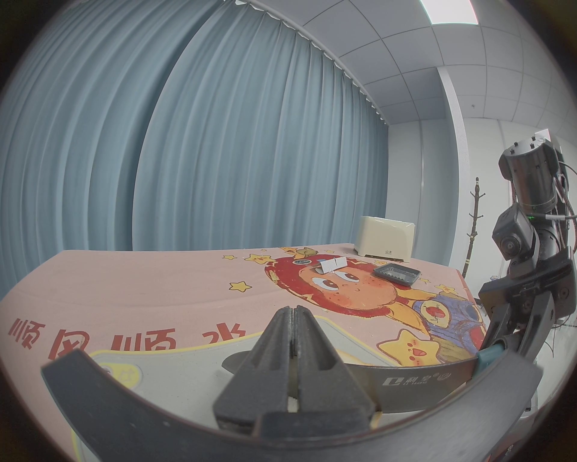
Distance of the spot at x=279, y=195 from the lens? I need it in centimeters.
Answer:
117.6 centimeters from the camera.
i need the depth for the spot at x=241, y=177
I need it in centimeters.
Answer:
I'd say 95.8 centimeters.
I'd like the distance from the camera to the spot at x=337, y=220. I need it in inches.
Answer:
Roughly 63.5 inches.
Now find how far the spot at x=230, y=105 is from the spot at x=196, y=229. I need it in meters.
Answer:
0.803 meters
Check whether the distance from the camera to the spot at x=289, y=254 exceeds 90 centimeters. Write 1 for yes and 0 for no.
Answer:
0
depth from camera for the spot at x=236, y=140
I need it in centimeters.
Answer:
Looks like 90.7 centimeters.
